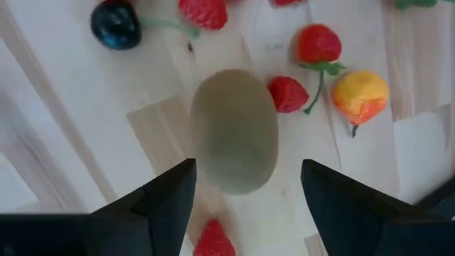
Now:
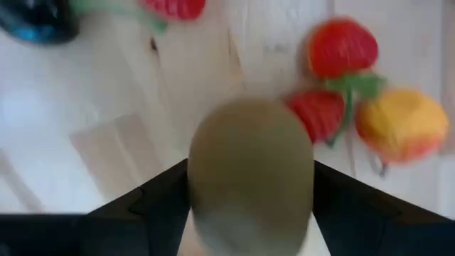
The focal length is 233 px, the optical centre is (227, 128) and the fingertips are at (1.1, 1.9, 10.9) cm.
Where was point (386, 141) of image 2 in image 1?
[350, 106]
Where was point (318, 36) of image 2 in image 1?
[301, 36]
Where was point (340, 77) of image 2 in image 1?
[316, 63]
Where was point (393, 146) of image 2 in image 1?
[355, 109]
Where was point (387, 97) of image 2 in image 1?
[350, 76]
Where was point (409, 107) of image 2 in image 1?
[362, 82]
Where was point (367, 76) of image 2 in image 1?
[334, 62]
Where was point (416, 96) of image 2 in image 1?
[368, 75]
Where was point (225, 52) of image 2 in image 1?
[239, 50]
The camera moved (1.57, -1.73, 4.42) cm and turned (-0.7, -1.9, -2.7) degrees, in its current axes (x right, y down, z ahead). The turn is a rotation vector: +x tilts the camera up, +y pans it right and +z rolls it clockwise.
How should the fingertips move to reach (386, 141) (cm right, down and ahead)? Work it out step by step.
Match in image 1: (350, 106)
Lens distortion: small
Corrected for the turn = (350, 106) rotated by (0.7, 1.9, 2.7) degrees = (361, 109)
Parallax in y = 109 - 141 = -32 px
Pixels from centre = 109 - 128 = -19 px
Depth = (focal length × move down - pixels from centre × move ahead) / parallax = (233 × (-1.73) - (-19) × 4.42) / (-32) = (-403.09 - (-83.98)) / (-32) = -319.11 / (-32) = 10.0 cm
Right of the camera = (x - centre x) × depth / focal length = (386 - 227) × 10.0 / 233 = 6.8 cm
Down from the camera = (y - centre y) × depth / focal length = (141 - 128) × 10.0 / 233 = 0.6 cm
Offset = (right, down, depth) - fingertips = (6.8, 0.6, 10.0) - (1.1, 1.9, 10.9) = (5.7, -1.3, -0.9) cm
Between the fingers? no
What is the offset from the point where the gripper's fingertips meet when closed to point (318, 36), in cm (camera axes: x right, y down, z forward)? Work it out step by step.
Match in image 1: (301, 36)
Lens distortion: small
Corrected for the turn = (301, 36) rotated by (0.7, 1.9, 2.7) degrees = (314, 35)
Parallax in x = 314 - 318 = -4 px, too small to triangulate
Depth by eye ≈ 9.2 cm
Right of the camera = (x - centre x) × depth / focal length = (318 - 227) × 9.2 / 233 = 3.6 cm
Down from the camera = (y - centre y) × depth / focal length = (36 - 128) × 9.2 / 233 = -3.6 cm
Offset = (right, down, depth) - fingertips = (3.6, -3.6, 9.2) - (1.1, 1.9, 10.9) = (2.5, -5.5, -1.7) cm
Between the fingers? no
